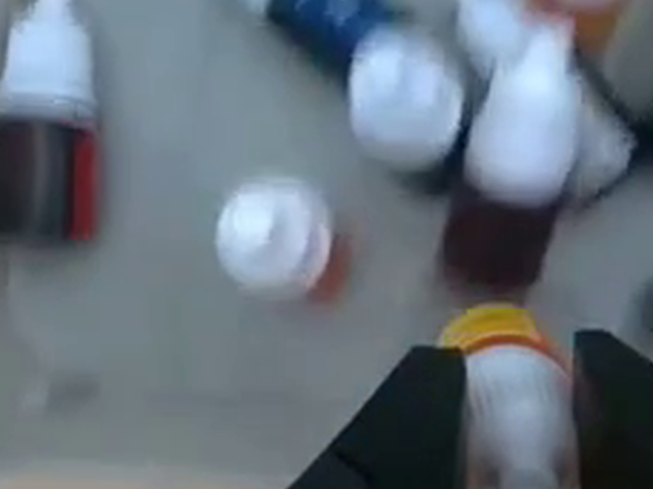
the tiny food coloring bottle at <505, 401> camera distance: 9.7 cm.
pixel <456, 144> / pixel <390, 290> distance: 3.3 cm.
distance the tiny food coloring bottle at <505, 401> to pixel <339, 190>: 8.8 cm.
